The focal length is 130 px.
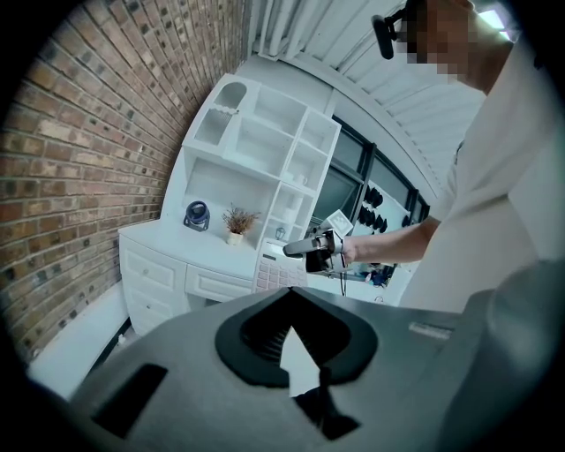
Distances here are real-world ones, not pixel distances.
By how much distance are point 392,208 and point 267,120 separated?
2.57 m

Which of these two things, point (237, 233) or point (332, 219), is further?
point (237, 233)

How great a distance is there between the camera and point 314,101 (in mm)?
1141

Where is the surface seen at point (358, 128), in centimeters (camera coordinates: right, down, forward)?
(110.2, -142.6, 158.7)

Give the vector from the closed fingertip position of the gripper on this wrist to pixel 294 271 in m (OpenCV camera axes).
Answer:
(0.013, 0.053, 0.176)

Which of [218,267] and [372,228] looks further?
[372,228]

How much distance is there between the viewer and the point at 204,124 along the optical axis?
2.308 feet

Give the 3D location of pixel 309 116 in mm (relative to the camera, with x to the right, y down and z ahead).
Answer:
(201, -879, 913)

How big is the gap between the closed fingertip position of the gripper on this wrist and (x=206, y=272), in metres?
0.53

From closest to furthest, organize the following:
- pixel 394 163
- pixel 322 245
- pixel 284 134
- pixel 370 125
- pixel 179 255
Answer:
pixel 322 245 → pixel 179 255 → pixel 284 134 → pixel 370 125 → pixel 394 163

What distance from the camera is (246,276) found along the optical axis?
54.6 cm

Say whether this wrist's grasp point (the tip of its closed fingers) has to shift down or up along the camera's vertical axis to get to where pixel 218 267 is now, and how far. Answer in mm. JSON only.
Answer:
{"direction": "down", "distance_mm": 137}

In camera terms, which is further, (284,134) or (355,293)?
(355,293)

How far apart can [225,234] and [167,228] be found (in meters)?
0.41

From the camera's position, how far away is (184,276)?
0.47m

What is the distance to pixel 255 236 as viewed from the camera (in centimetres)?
112.3

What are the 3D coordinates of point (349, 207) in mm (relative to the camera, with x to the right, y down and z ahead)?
(951, -235, 1855)

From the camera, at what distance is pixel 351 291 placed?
172.5 centimetres

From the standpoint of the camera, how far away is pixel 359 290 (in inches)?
71.93

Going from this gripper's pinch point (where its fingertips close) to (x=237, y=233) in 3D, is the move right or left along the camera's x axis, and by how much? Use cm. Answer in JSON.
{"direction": "left", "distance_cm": 31.9}

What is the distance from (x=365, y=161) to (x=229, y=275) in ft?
7.67

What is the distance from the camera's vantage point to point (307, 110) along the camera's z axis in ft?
2.72

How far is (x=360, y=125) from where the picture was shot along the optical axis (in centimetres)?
152.8

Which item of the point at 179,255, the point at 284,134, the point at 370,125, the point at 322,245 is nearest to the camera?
the point at 322,245

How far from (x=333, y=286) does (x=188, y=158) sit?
2.18 metres

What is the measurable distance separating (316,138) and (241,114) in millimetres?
721

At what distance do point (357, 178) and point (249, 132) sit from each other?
1.54 m
